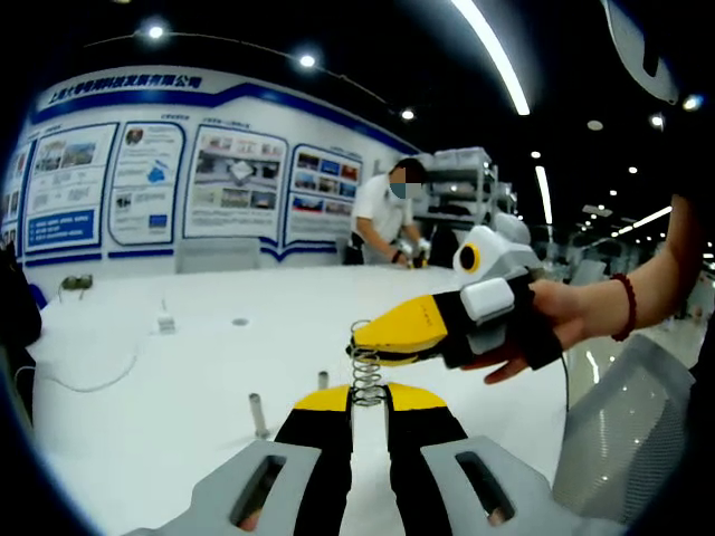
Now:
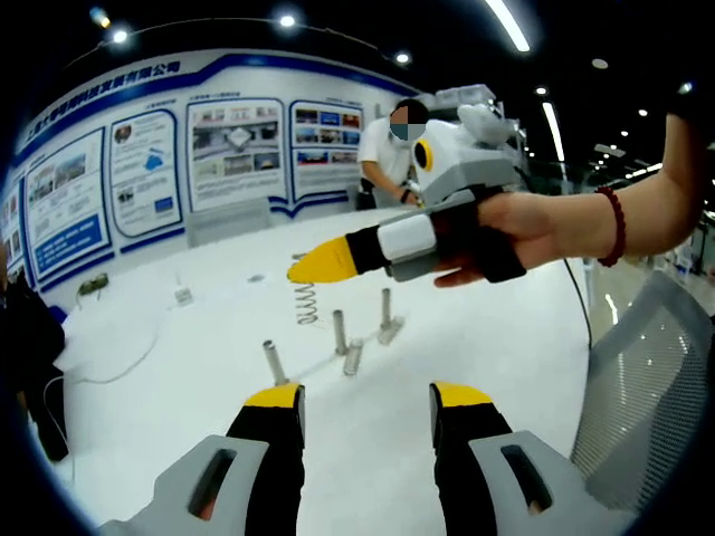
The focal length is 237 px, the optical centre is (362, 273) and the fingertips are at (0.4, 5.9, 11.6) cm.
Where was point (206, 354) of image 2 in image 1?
[187, 391]
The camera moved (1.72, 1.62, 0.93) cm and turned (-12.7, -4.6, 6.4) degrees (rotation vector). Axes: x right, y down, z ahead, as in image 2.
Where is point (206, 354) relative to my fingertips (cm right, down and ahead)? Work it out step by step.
Match in image 1: (187, 391)
Lens distortion: too large to triangulate
Depth by eye ≈ 26.1 cm
Right of the camera ≈ -21.6 cm
Down from the camera ≈ 11.2 cm
Offset = (right, down, depth) - fingertips = (-21.6, 11.2, 26.1) - (0.4, 5.9, 11.6) = (-22.0, 5.3, 14.5) cm
Would closing now pinch that exact spot? no
